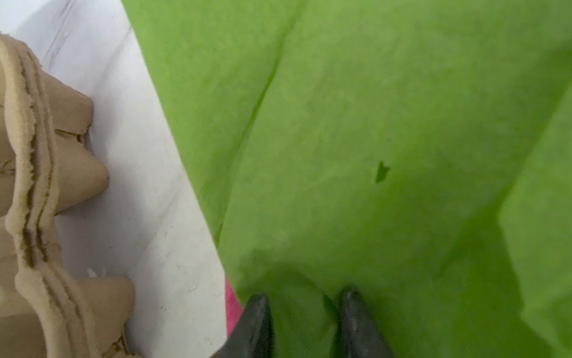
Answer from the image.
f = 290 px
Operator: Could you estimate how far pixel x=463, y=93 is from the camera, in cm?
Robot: Pixel x=463, y=93 sits about 7.9 centimetres away.
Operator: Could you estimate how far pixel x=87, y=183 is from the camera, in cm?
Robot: Pixel x=87, y=183 sits about 16.6 centimetres away.
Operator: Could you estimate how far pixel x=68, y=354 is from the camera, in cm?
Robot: Pixel x=68, y=354 sits about 12.3 centimetres away.
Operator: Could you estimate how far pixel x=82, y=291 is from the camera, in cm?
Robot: Pixel x=82, y=291 sits about 14.5 centimetres away.
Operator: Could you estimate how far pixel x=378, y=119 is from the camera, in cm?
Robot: Pixel x=378, y=119 sits about 8.4 centimetres away.
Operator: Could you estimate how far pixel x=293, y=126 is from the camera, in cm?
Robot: Pixel x=293, y=126 sits about 8.8 centimetres away.
